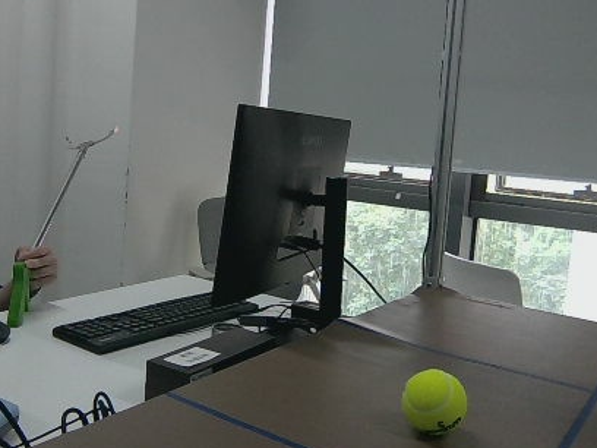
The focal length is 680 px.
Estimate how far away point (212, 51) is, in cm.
273.9
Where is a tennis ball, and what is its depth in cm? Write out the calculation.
Position in the image: (433, 403)
Opposite edges: (405, 416), (463, 387)
Apparent span = √((463 − 405)² + (416 − 387)²) = 65 px
Physical span ≈ 6.9 cm
Distance = focal length × physical span ÷ apparent span = 680 × 6.9 ÷ 65 = 72.2 cm
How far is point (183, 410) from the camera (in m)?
0.745
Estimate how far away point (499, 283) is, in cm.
206.2
